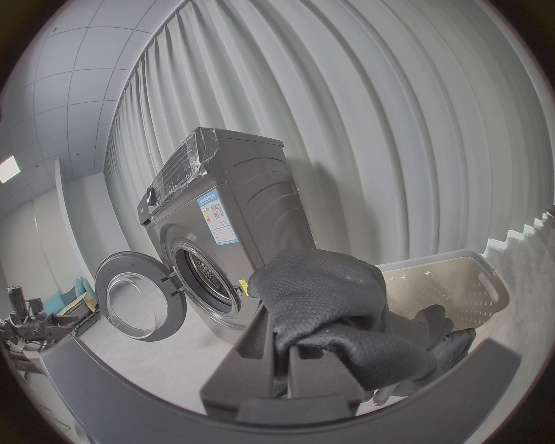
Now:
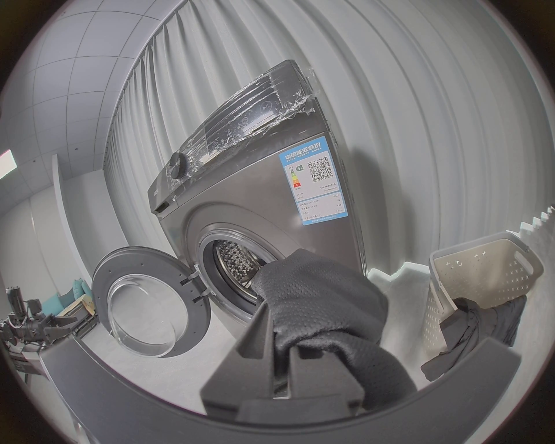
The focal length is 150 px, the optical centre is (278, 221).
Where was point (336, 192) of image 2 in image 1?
[228, 226]
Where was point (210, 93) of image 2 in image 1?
[193, 111]
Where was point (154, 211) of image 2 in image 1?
[142, 224]
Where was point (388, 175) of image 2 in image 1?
[347, 188]
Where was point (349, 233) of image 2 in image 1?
[243, 253]
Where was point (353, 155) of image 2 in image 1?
[315, 169]
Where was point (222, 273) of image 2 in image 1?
[194, 272]
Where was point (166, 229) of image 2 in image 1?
[151, 237]
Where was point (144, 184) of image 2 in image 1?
[141, 191]
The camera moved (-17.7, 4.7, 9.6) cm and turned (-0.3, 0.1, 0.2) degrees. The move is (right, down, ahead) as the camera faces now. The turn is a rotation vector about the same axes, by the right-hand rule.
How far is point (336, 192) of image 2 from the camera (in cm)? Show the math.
In image 1: (228, 226)
Lens distortion: small
Corrected for the turn = (228, 226) rotated by (0.3, -0.1, -0.2) degrees = (228, 225)
Disparity in x = 228 - 336 = -108 px
Pixels from centre = 228 - 278 = -50 px
Depth = (focal length × move right - pixels from centre × move ahead) / disparity = (150 × (-17.7) - (-50) × 9.6) / (-108) = (-2655 - (-480)) / (-108) = -2175 / (-108) = 20.1 cm
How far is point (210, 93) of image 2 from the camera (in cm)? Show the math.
In image 1: (193, 111)
Lens distortion: too large to triangulate
Depth ≈ 74.9 cm
